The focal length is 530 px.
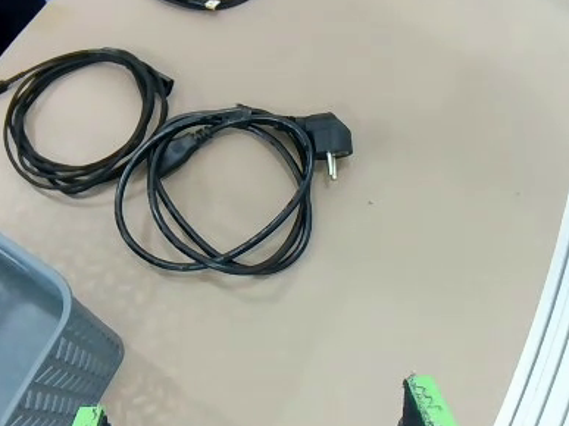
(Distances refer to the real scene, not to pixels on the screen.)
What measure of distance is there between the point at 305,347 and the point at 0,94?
40.8cm

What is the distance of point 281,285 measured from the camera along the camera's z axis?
1.336 ft

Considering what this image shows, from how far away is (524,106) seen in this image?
18.42 inches

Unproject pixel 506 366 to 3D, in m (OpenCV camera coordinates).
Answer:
(0.173, 0.116, 0.374)

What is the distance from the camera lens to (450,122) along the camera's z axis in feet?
1.52

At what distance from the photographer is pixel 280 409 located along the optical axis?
0.37 meters

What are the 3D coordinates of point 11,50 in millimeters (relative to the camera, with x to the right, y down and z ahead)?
(-306, -188, 527)

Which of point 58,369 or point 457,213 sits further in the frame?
point 457,213

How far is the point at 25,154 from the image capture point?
1.493 feet

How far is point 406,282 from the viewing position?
0.40 m

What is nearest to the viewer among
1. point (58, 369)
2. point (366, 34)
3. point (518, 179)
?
point (58, 369)

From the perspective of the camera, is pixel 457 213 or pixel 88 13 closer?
pixel 457 213

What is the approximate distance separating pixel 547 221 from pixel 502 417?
0.21 m

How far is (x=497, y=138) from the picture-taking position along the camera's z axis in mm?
455

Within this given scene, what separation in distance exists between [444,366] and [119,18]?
0.47 meters

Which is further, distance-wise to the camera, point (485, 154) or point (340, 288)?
point (485, 154)

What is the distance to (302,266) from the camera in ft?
1.36

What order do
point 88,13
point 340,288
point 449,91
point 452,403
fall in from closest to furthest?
point 452,403, point 340,288, point 449,91, point 88,13

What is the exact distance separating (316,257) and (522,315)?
6.80 inches

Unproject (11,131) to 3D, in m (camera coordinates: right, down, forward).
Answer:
(-0.267, -0.083, 0.470)

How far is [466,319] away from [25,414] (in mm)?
319

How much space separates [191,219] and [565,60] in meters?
0.41

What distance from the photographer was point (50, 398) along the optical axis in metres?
0.29
